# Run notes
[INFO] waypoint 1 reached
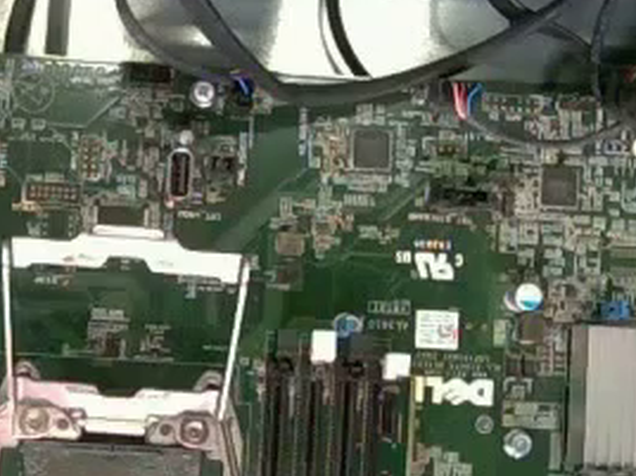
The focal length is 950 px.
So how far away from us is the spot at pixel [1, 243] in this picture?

26.8cm

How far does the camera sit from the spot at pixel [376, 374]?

27.7cm

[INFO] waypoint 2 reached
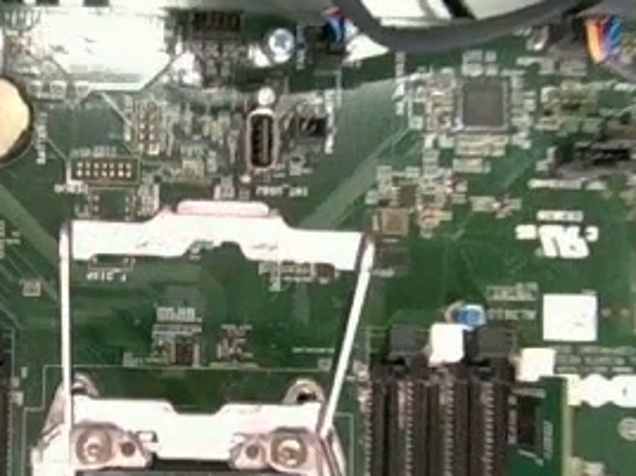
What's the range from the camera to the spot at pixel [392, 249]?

24.0cm

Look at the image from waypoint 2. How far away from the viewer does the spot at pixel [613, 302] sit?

25.0cm

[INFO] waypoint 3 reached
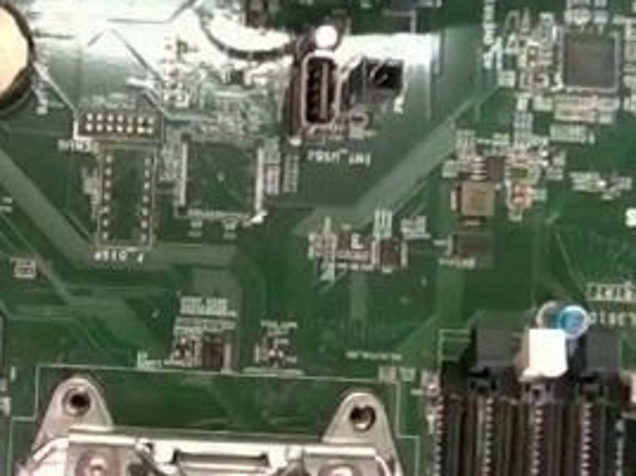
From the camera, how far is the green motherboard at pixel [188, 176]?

18.6cm

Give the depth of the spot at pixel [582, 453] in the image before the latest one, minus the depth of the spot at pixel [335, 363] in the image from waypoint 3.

5.7cm

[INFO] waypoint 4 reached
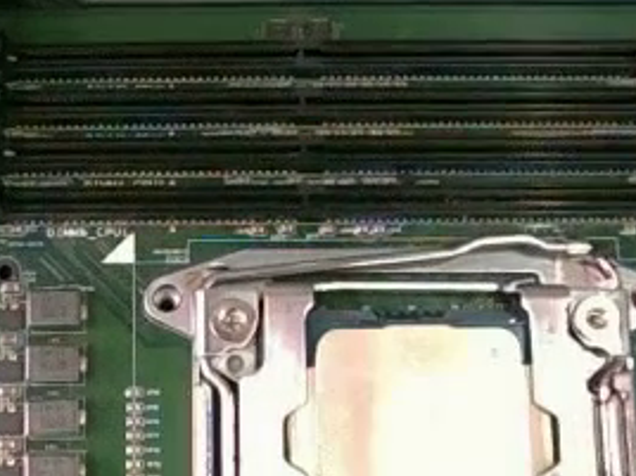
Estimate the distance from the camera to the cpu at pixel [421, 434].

17.6cm

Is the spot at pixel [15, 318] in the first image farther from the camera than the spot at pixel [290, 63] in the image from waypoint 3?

yes

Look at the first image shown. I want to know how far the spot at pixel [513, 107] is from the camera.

30.3cm

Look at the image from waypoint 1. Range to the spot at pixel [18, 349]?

26.5cm

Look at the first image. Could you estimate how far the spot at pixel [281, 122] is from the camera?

28.8cm

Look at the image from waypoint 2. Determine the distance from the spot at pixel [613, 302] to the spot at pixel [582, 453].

3.9cm

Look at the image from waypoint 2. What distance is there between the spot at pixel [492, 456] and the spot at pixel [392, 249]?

5.5cm

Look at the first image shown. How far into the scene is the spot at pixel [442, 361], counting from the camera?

29.0cm

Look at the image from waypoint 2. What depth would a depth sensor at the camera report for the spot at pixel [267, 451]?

22.2cm

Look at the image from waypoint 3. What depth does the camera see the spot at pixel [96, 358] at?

17.8cm

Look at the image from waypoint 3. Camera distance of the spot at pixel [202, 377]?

18.2cm

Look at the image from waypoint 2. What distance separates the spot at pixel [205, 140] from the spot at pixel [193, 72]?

1.7cm

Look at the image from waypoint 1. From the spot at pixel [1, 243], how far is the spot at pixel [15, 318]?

2.3cm

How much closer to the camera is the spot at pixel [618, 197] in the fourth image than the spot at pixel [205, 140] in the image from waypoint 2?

3.4cm

